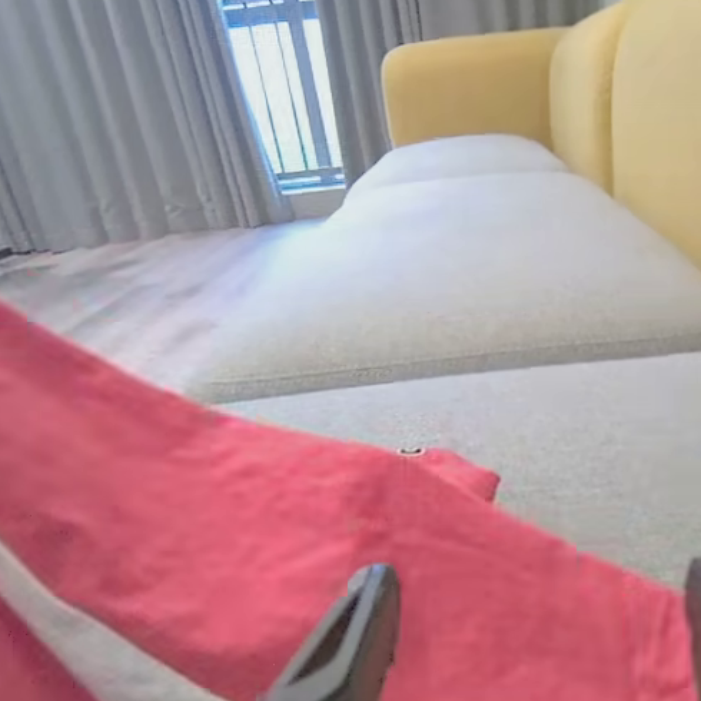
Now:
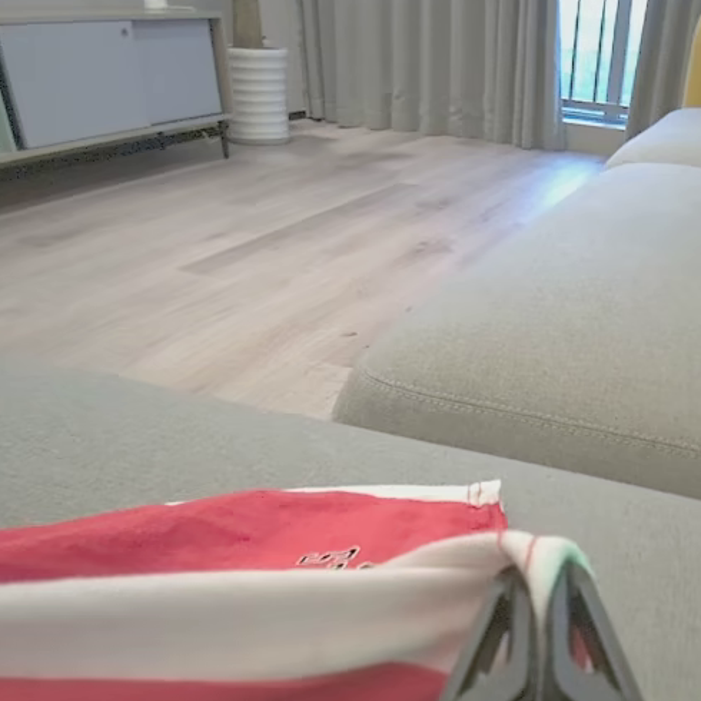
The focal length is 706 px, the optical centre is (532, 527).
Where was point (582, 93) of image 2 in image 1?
[294, 164]
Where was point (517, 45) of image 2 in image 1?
[214, 132]
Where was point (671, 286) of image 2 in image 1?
[447, 251]
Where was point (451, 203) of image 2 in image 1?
[201, 288]
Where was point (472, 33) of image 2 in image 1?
[166, 131]
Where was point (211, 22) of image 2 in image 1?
out of view
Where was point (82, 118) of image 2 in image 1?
out of view
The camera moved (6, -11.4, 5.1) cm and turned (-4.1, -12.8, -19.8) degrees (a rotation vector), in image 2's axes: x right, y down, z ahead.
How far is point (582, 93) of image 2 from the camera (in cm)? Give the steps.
In image 1: (294, 164)
Lens distortion: small
With the camera's turn undone = (294, 164) rotated by (4.1, 12.8, 19.8) degrees = (595, 76)
Shift in y = 76 - 93 = -17 px
Pixels from centre = 76 - 527 = -451 px
Depth = (focal length * move down - pixels from centre * move ahead) / shift = (706 * (-11.4) - (-451) * 5.1) / (-17) = (-8048.4 - (-2300.1)) / (-17) = -5748.3 / (-17) = 338.1 cm
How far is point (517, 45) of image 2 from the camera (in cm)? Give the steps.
In image 1: (214, 132)
Lens distortion: too large to triangulate
Depth by eye: about 323.7 cm
